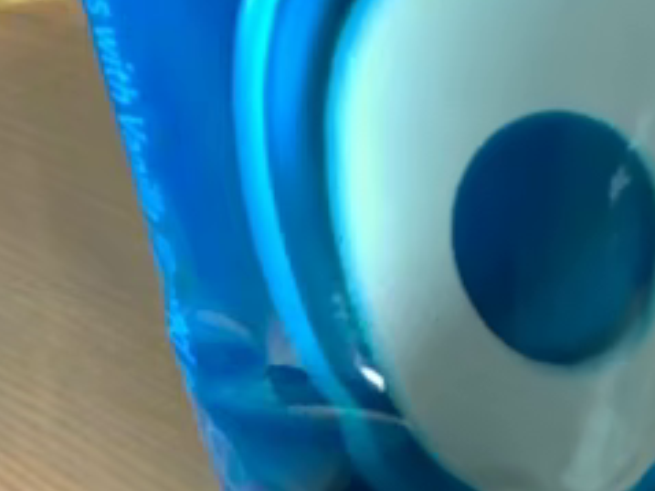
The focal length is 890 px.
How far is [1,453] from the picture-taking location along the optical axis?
0.323 m

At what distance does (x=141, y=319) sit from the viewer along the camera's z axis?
249 millimetres

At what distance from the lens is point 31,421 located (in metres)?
0.303

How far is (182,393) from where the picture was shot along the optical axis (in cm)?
25.2

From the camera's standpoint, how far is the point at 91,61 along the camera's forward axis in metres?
0.222

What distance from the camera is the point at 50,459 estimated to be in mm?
305

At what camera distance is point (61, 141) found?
0.790ft

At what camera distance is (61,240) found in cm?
25.7

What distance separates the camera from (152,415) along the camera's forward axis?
26.3 centimetres
